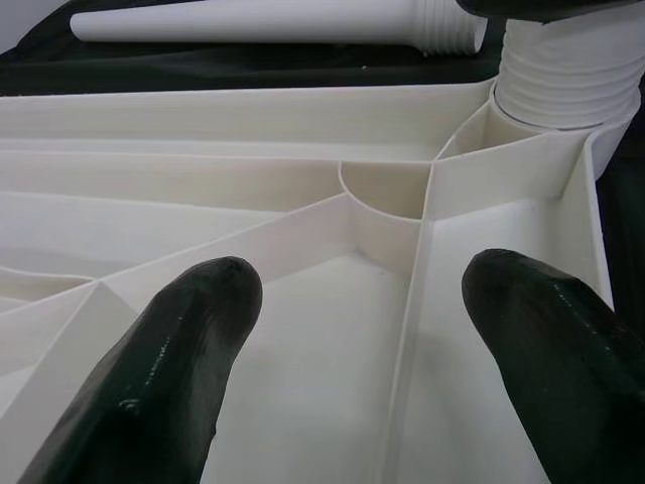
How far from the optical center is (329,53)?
296 mm

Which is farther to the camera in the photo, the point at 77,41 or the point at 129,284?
the point at 77,41

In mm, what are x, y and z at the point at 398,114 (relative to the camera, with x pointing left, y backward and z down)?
(-34, -196, -61)

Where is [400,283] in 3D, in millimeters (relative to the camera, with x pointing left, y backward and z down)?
(-28, -156, 16)

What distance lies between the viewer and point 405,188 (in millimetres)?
162

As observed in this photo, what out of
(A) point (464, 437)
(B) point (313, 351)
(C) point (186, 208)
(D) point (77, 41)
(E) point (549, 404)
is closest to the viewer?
(E) point (549, 404)

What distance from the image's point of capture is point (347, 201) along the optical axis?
0.500ft

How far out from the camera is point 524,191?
162mm

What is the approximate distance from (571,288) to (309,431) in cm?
8.5

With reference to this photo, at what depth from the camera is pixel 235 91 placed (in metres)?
0.214

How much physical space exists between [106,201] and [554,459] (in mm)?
232

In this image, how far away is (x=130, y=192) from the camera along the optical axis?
0.720ft

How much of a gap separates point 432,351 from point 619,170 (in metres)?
0.115

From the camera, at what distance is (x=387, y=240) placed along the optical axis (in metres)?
0.154

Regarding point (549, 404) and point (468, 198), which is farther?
point (468, 198)

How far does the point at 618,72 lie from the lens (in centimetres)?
13.4

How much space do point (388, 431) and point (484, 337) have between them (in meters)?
0.038

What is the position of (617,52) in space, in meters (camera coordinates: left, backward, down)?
(-0.092, -0.129, -0.060)

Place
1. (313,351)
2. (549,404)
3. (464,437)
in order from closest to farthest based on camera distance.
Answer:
(549,404) < (464,437) < (313,351)

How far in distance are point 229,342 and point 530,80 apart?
13.8 cm

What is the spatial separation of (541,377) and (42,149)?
1.005 feet

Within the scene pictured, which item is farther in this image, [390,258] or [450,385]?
[390,258]

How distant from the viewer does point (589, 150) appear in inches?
5.57
